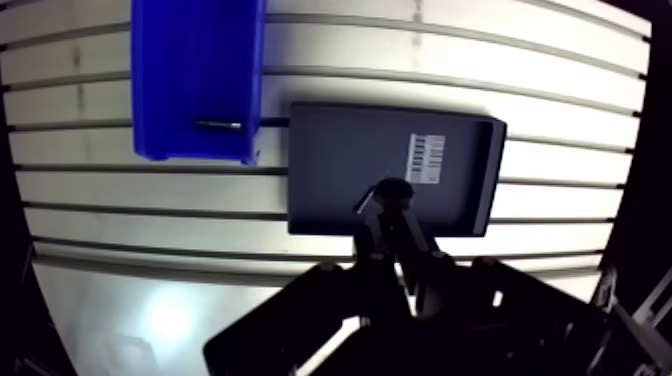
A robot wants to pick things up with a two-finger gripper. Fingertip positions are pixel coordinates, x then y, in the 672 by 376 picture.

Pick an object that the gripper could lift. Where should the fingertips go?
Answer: [[464, 155], [506, 165]]

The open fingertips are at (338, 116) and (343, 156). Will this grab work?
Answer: No

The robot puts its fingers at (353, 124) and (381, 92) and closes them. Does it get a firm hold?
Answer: Yes

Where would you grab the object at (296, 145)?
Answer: [[326, 85], [327, 126]]

